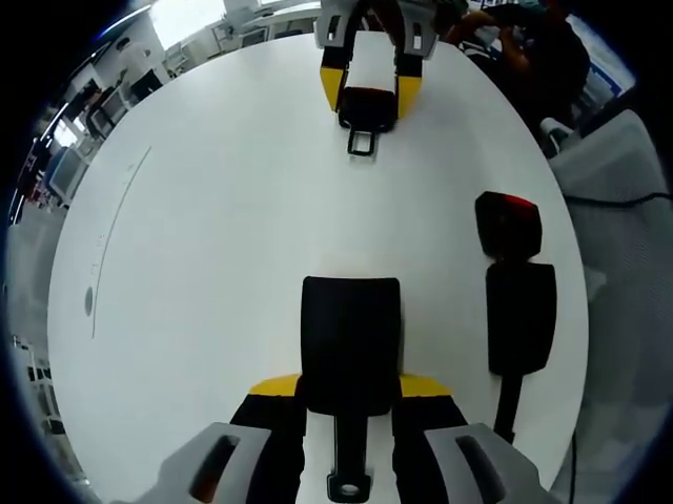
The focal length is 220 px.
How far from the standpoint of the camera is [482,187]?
16.0 cm

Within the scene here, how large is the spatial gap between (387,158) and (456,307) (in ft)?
0.424

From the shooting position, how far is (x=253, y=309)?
0.456 ft

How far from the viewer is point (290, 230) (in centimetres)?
15.3

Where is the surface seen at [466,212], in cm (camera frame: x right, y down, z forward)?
(9.3, -4.3, 15.3)

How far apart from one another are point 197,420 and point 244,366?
0.076 m

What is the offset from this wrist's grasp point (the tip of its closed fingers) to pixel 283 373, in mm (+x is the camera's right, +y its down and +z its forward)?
(-45, 9, 12)

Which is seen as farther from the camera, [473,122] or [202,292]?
[473,122]

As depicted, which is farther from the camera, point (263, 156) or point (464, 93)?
point (464, 93)

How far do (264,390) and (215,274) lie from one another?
0.103 metres

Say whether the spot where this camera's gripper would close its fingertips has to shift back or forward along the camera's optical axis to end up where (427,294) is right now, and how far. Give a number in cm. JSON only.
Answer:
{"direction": "forward", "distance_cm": 2.2}

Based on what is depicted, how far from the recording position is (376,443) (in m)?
0.112

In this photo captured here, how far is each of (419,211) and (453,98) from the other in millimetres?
201

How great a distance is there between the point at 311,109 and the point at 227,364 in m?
0.250

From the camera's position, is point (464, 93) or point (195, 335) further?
point (464, 93)

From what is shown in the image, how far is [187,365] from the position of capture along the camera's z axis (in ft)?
0.420

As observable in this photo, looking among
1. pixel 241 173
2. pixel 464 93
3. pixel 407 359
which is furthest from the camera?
pixel 464 93

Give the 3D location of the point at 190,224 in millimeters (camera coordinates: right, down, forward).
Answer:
(-139, -39, 160)

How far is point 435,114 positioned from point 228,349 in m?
0.291

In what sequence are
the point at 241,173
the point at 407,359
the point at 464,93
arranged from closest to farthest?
the point at 407,359
the point at 241,173
the point at 464,93

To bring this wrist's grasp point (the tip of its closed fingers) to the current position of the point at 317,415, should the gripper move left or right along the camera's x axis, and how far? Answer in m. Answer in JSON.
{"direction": "left", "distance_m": 0.023}

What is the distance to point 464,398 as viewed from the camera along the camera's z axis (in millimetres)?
117

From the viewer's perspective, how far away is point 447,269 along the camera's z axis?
0.142 m

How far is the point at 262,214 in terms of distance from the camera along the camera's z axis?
0.158 m

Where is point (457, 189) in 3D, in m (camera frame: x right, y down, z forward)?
(0.090, -0.064, 0.159)

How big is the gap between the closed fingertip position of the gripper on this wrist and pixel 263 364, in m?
0.060

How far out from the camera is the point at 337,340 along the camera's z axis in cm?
10.1
